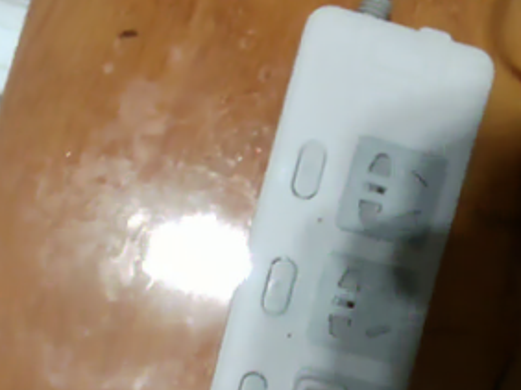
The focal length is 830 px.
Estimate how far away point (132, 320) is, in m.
0.327
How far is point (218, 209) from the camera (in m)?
0.326
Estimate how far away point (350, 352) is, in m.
0.300
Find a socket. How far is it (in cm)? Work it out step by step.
Position in the image: (342, 243)
Endpoints: (240, 285), (420, 333)
Apparent size = sqrt((420 - 240)**2 + (333 - 285)**2) = 186 px
Physical size ~ 6.7 cm
Depth = focal length * physical size / apparent size = 830 * 6.7 / 186 = 29.9 cm
